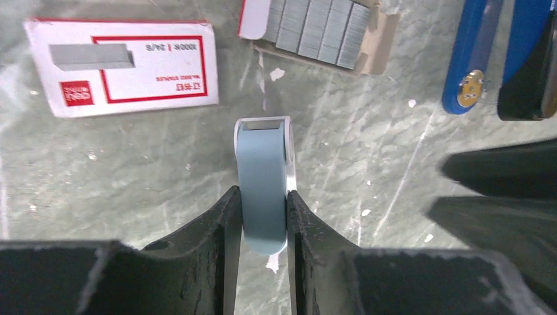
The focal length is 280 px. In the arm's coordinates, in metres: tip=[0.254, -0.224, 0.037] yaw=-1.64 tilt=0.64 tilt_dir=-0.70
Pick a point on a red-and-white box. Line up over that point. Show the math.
Red-and-white box: at (150, 72)
Spot straight below the gripper: (266, 192)
Gap right in the picture ≈ -0.047 m
Gap up in the picture ≈ 0.061 m
Picture right, in the arm's axes = (cos(yaw), sin(yaw)) = (cos(-1.64), sin(-1.64)) = (-0.069, -0.998)
Picture up, in the arm's axes = (-sin(yaw), cos(yaw)) = (0.998, -0.069)
Move = gap right * picture right + gap up * picture up = -0.047 * (-0.069, -0.998) + 0.061 * (0.998, -0.069) = (0.064, 0.043) m
Target = tip + move = (0.254, -0.224) + (0.064, 0.043) = (0.318, -0.181) m
Length of the move = sqrt(0.064^2 + 0.043^2) = 0.077 m
Already lined up (within 0.02 m)? 0.077 >= 0.02, so no
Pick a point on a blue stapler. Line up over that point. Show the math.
Blue stapler: at (527, 100)
Spot straight below the gripper: (266, 192)
Gap right in the picture ≈ 0.167 m
Gap up in the picture ≈ 0.043 m
Picture right, in the arm's axes = (cos(yaw), sin(yaw)) = (cos(-1.64), sin(-1.64)) = (-0.069, -0.998)
Picture up, in the arm's axes = (-sin(yaw), cos(yaw)) = (0.998, -0.069)
Move = gap right * picture right + gap up * picture up = 0.167 * (-0.069, -0.998) + 0.043 * (0.998, -0.069) = (0.031, -0.170) m
Target = tip + move = (0.254, -0.224) + (0.031, -0.170) = (0.285, -0.394) m
Length of the move = sqrt(0.031^2 + (-0.170)^2) = 0.173 m
Already lined up (within 0.02 m)? 0.173 >= 0.02, so no
